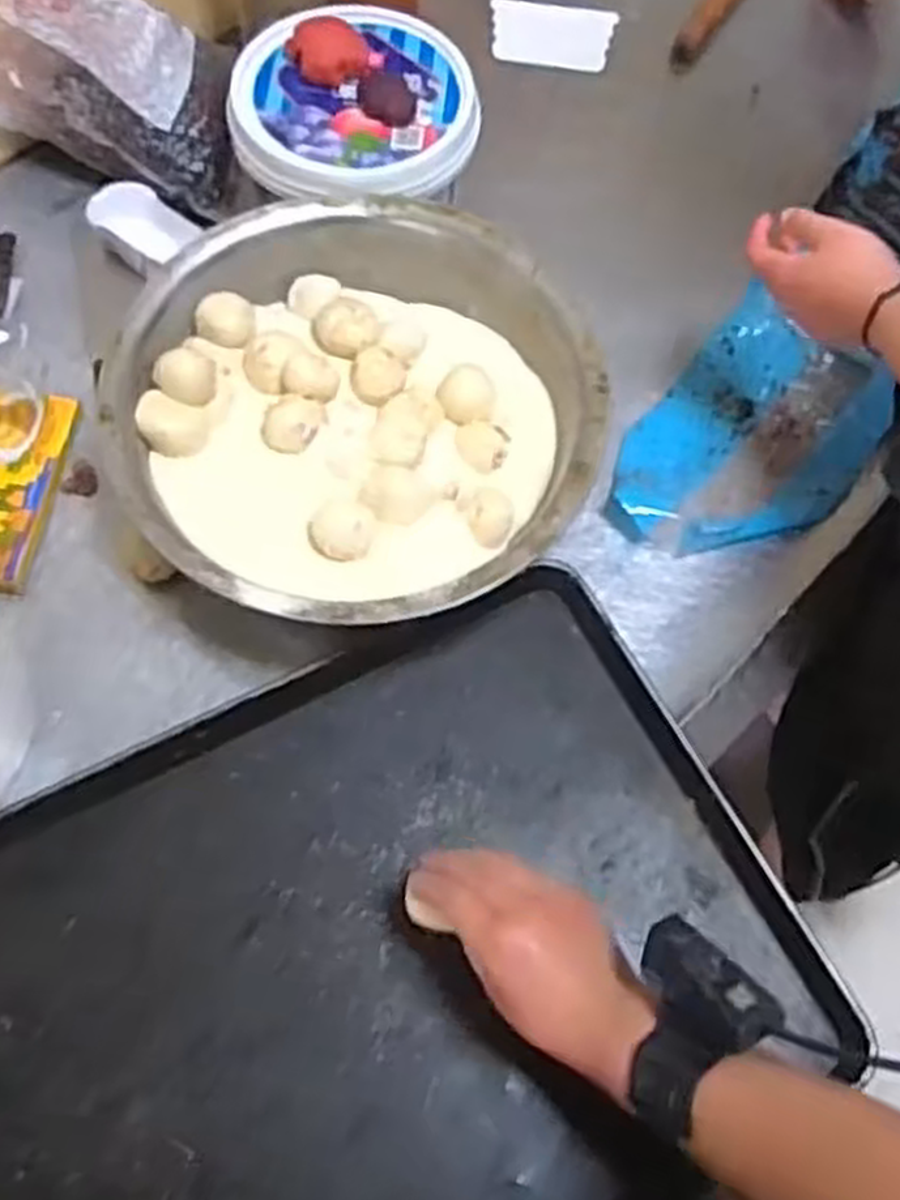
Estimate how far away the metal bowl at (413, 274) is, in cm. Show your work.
Endpoints: (95, 411), (611, 411)
Actual size ≈ 39.1 cm
Size in pixels = 611 - 95 = 516 px
Focal length ≈ 1040 px
Depth = focal length × actual size / size in pixels = 1040 × 39.1 / 516 = 78.8 cm
